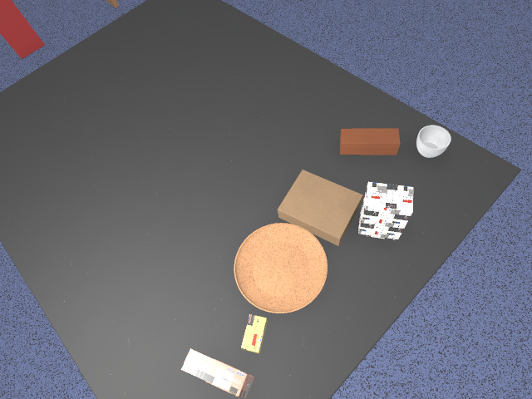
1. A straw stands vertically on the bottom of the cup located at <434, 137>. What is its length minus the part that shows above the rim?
approximately 4.4 centimeters
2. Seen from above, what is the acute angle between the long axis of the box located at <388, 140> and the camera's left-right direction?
approximately 5 degrees
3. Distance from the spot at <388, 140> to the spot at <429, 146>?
approximately 10.5 centimeters
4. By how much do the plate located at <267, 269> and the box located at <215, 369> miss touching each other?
approximately 10.7 centimeters
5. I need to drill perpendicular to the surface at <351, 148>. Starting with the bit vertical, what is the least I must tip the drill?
approximately 90 degrees
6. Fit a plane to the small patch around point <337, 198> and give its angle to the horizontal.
approximately 0 degrees
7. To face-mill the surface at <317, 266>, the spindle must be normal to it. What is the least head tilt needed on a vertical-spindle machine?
approximately 22 degrees
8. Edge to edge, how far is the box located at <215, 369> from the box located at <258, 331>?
approximately 3.3 centimeters
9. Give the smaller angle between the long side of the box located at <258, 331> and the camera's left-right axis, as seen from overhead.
approximately 76 degrees
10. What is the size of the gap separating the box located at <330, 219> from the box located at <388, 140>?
approximately 9.6 centimeters
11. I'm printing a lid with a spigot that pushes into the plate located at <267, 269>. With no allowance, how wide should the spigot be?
approximately 17.8 centimeters
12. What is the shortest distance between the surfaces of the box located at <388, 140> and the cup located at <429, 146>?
approximately 3.7 centimeters
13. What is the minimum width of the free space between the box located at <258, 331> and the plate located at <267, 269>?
approximately 1.1 centimeters
